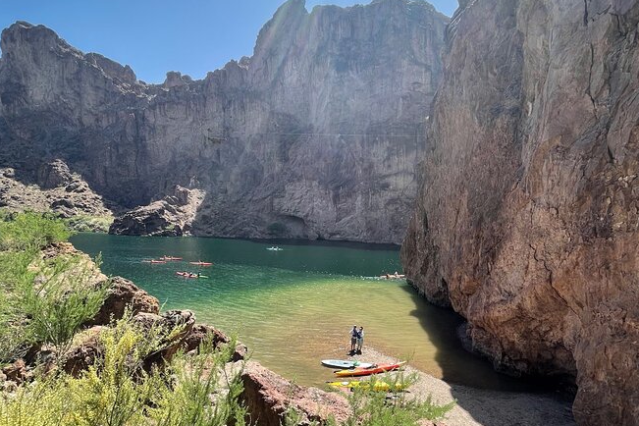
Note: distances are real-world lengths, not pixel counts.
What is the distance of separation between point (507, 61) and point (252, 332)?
963 inches

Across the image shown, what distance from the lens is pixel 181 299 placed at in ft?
114

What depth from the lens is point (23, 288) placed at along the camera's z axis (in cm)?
1365

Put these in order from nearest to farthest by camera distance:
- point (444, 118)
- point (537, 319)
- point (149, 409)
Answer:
point (149, 409), point (537, 319), point (444, 118)

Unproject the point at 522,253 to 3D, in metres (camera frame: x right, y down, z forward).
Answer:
(8.99, 1.80, 18.95)

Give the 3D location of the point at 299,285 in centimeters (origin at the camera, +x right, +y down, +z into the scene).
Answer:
(-200, 736, 4383)

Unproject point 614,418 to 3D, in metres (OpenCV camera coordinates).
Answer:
(8.89, 6.19, 12.90)

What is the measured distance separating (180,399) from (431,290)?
3233 cm

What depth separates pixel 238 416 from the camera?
705 centimetres

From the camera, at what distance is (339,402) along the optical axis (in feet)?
35.5

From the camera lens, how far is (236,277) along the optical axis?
4735cm

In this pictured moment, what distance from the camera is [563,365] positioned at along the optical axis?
1930cm

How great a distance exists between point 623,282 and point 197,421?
514 inches

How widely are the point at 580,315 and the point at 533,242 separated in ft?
11.5

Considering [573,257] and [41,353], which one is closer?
[41,353]

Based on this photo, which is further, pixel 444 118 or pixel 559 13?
pixel 444 118

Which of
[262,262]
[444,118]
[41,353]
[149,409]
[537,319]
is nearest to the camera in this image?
[149,409]

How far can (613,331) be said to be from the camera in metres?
13.2

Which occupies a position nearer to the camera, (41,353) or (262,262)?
(41,353)

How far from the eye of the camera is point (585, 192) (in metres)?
15.1

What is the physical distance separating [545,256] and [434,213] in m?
19.7

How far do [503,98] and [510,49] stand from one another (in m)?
4.08

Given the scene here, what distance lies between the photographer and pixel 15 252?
21663 mm
